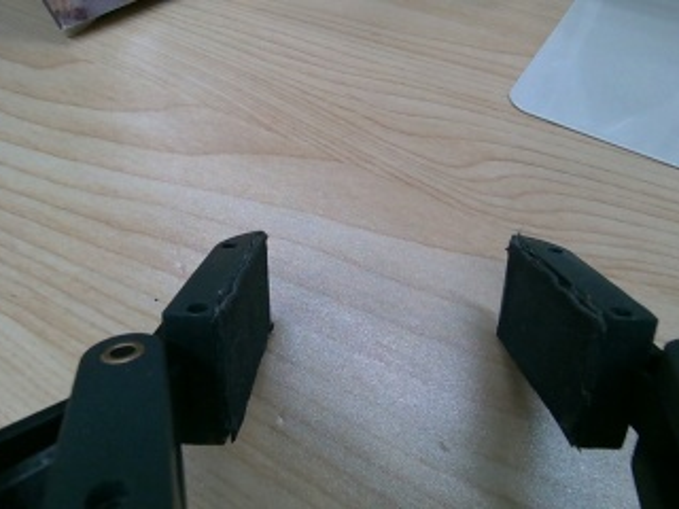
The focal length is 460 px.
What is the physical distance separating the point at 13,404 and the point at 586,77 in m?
0.196

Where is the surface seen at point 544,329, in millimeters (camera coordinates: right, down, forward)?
(34, 13, 76)

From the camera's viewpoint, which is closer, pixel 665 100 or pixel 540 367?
pixel 540 367

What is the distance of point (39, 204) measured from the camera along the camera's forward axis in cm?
12.9

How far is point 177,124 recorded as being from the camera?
0.490 feet

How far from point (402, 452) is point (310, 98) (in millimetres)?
116

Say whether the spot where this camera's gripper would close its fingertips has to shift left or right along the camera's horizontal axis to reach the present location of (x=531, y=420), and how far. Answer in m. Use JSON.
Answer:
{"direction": "right", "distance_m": 0.028}

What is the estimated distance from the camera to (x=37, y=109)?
0.507ft

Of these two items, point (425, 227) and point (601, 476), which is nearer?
point (601, 476)

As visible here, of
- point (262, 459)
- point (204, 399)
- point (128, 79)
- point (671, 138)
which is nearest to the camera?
point (204, 399)

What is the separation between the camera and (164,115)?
5.99 inches

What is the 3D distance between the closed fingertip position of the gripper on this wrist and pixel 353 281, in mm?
8

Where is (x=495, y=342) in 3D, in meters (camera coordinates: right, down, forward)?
(0.035, 0.020, 0.104)

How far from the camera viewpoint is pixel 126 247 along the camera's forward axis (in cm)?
12.0

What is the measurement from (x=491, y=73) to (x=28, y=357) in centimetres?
16.5

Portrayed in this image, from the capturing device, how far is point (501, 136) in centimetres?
14.5

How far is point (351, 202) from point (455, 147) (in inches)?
1.58

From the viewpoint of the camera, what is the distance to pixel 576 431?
6.7cm

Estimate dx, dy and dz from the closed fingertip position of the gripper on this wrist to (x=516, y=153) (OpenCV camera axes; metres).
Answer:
(0.043, -0.038, 0.028)

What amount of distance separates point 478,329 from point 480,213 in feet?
0.119

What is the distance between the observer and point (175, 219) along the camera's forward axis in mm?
126

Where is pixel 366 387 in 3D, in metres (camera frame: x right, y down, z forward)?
(0.006, 0.028, 0.098)

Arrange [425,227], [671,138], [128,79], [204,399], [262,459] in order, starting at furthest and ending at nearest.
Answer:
[128,79] → [671,138] → [425,227] → [262,459] → [204,399]

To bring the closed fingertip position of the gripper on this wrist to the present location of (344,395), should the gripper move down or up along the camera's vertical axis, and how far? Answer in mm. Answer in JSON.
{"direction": "down", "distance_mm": 23}

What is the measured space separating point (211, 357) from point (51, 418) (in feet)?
0.075

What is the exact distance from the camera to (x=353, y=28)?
0.185m

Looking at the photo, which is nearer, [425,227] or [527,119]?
[425,227]
